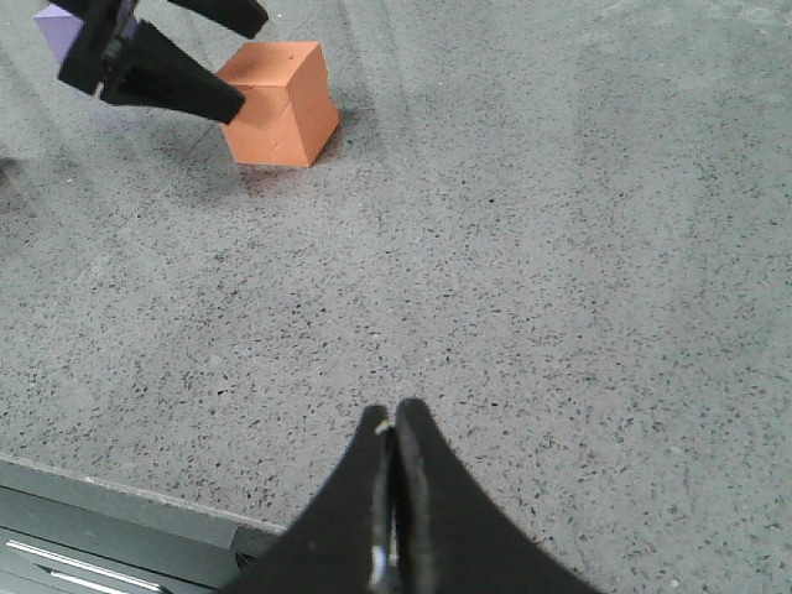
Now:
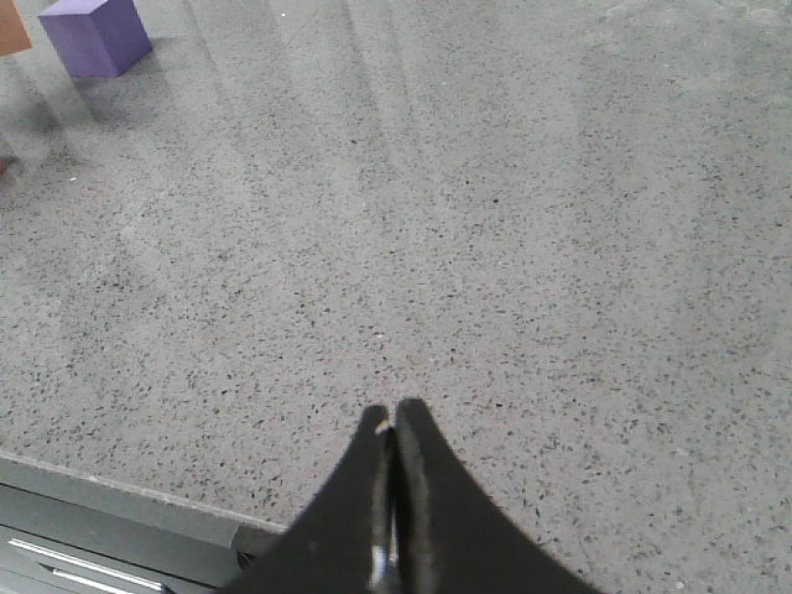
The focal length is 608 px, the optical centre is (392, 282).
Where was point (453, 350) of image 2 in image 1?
[449, 350]
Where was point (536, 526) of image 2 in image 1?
[531, 525]
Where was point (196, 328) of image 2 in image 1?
[192, 329]
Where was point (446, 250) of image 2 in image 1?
[442, 250]
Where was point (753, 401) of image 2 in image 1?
[747, 399]
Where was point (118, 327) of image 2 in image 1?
[114, 328]
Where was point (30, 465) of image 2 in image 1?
[26, 467]
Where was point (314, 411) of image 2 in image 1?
[310, 411]
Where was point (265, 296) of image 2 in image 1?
[261, 296]
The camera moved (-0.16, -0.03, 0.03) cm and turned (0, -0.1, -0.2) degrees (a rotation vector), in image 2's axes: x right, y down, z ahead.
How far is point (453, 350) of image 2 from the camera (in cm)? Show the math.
Match in image 1: (449, 350)
Lens distortion: small
Corrected for the turn = (449, 350) rotated by (0, 0.1, 0.2) degrees = (450, 350)
Parallax in x = 450 − 453 = -3 px, too small to triangulate
Estimated depth ≈ 29.4 cm
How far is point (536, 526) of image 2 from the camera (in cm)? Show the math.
Match in image 1: (531, 525)
Lens distortion: small
Corrected for the turn = (531, 525) rotated by (0, 0.1, 0.2) degrees = (531, 526)
Parallax in x = 531 − 536 = -5 px, too small to triangulate
Estimated depth ≈ 23.0 cm
